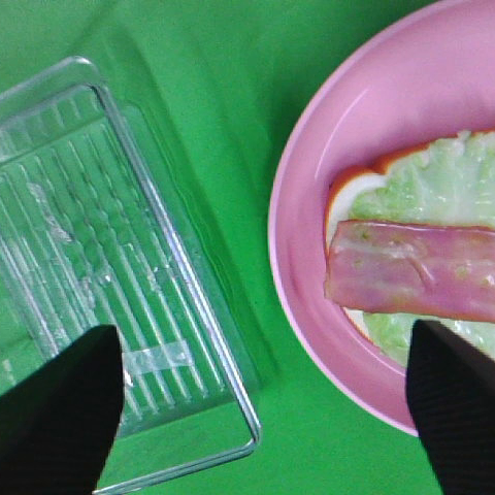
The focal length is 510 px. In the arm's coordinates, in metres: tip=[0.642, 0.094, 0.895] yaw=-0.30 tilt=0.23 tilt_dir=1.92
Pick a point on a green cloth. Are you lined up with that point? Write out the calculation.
Green cloth: pixel (236, 67)
Where the gripper would land: (294, 242)
Offset right in the picture ~ -0.033 m
Offset up in the picture ~ 0.084 m
Picture right, in the arm's axes = (cos(yaw), sin(yaw)) = (cos(-0.30), sin(-0.30)) = (0.955, -0.296)
Picture up, in the arm's axes = (-sin(yaw), cos(yaw)) = (0.296, 0.955)
Move = offset right * picture right + offset up * picture up = -0.033 * (0.955, -0.296) + 0.084 * (0.296, 0.955) = (-0.007, 0.090) m
Goal = tip + move = (0.642, 0.094) + (-0.007, 0.090) = (0.635, 0.184) m
Distance to move = sqrt((-0.007)**2 + 0.090**2) = 0.090 m
Lined up (within 0.02 m)? 0.090 >= 0.02, so no
